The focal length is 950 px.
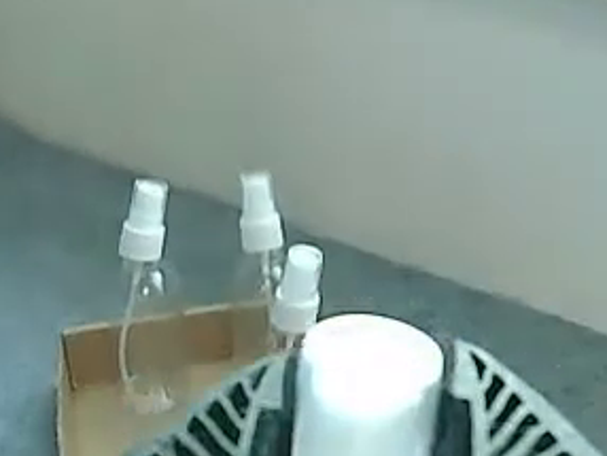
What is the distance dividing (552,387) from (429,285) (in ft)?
0.416

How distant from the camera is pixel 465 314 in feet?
2.124

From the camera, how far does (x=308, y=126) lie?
0.692 m

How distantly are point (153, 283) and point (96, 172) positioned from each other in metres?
0.310

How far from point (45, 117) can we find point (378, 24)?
358 millimetres

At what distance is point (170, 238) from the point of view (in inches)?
28.86

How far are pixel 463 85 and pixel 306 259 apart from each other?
201 mm

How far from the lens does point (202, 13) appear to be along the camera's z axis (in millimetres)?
696

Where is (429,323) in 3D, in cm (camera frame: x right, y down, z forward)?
(8.5, 6.4, 63.9)

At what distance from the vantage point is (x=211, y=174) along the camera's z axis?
77.3 cm

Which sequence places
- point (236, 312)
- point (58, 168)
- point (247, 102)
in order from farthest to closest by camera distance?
point (58, 168) → point (247, 102) → point (236, 312)

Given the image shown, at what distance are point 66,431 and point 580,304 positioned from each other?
1.089ft

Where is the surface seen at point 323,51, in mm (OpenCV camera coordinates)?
(14, -120, 652)

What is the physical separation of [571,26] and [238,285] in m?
0.243

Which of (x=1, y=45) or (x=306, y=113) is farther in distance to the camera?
(x=1, y=45)

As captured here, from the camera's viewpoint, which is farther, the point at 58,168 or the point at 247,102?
the point at 58,168

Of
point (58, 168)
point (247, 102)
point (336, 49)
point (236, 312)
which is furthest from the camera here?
point (58, 168)

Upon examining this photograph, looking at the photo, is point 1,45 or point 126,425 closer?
point 126,425

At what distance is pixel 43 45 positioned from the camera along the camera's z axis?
0.809 meters

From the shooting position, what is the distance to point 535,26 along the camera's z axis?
0.554 metres

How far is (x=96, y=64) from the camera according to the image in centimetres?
78.4

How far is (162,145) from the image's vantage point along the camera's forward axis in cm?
78.7

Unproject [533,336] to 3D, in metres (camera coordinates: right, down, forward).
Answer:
(0.153, 0.072, 0.626)
